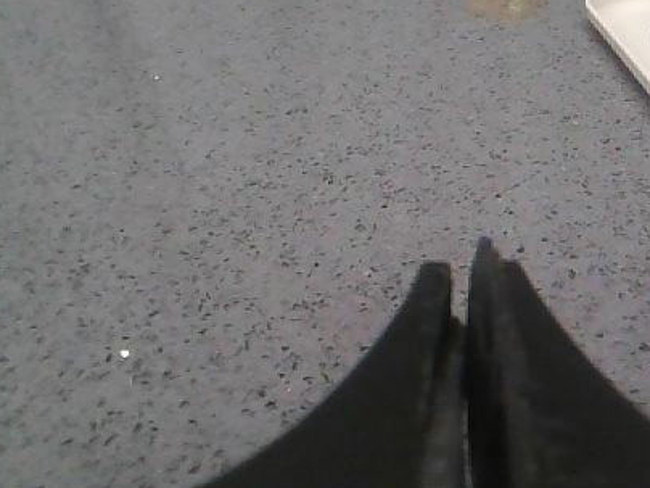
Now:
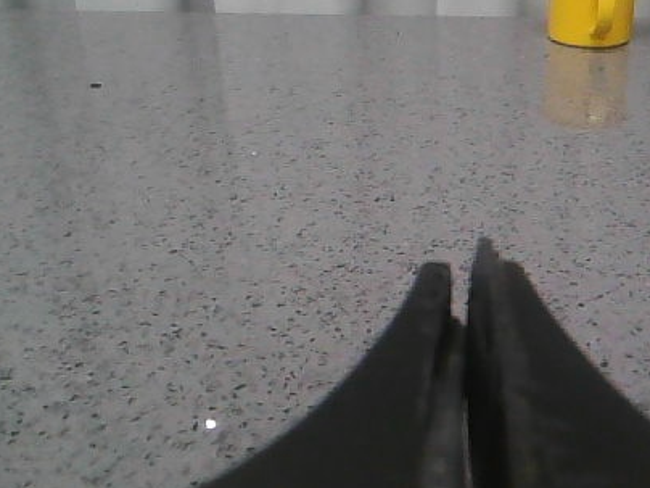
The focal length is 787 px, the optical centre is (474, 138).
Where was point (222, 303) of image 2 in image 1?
[131, 233]
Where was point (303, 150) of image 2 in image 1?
[209, 69]
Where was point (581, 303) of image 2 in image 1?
[498, 194]
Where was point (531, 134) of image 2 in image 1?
[446, 30]
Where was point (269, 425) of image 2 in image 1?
[186, 349]
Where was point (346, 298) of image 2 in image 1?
[260, 215]
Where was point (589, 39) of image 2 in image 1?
out of view
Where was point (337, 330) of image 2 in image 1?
[251, 248]
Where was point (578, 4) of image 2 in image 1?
out of view
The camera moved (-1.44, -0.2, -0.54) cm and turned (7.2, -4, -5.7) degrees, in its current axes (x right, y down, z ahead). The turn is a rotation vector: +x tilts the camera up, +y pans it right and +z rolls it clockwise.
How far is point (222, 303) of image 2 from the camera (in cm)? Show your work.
Match in image 1: (131, 233)
Lens distortion: small
Corrected for the turn = (131, 233) rotated by (-7.2, 4, 5.7) degrees = (176, 299)
Disparity in x = 176 - 222 = -46 px
Pixels from centre = 176 - 474 = -298 px
Depth = (focal length · move right - pixels from centre · move ahead) / disparity = (787 · (-1.44) - (-298) · (-0.54)) / (-46) = (-1133.28 - 160.92) / (-46) = -1294.2 / (-46) = 28.1 cm
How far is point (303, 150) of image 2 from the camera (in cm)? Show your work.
Match in image 1: (209, 69)
Lens distortion: small
Corrected for the turn = (209, 69) rotated by (-7.2, 4, 5.7) degrees = (273, 146)
Disparity in x = 273 - 303 = -30 px
Pixels from centre = 273 - 474 = -201 px
Depth = (focal length · move right - pixels from centre · move ahead) / disparity = (787 · (-1.44) - (-201) · (-0.54)) / (-30) = (-1133.28 - 108.54) / (-30) = -1241.82 / (-30) = 41.4 cm
